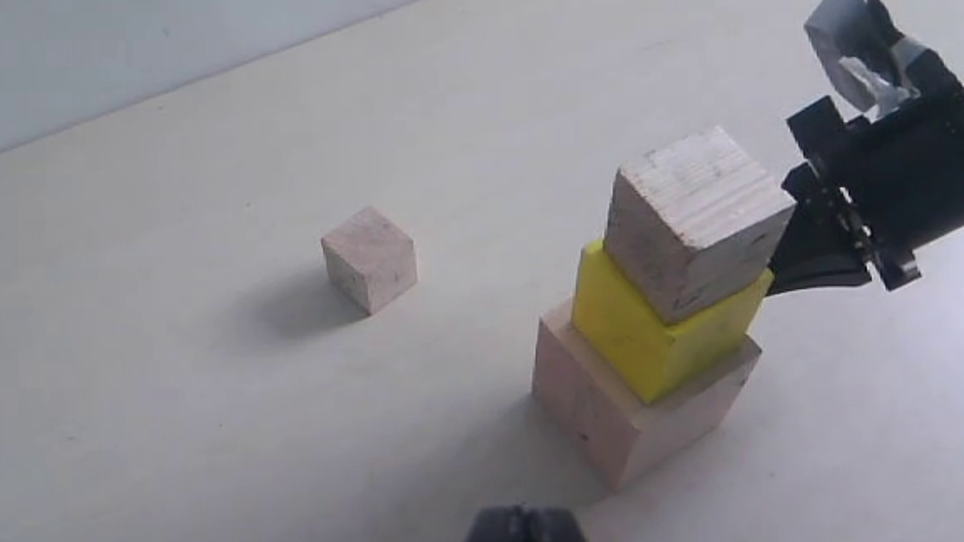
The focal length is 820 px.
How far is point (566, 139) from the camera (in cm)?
59.0
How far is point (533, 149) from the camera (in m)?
0.58
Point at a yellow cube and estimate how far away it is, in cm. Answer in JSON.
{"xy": [655, 355], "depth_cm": 35.9}
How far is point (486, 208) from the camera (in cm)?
55.2
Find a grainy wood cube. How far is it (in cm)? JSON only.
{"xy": [369, 253], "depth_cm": 47.6}
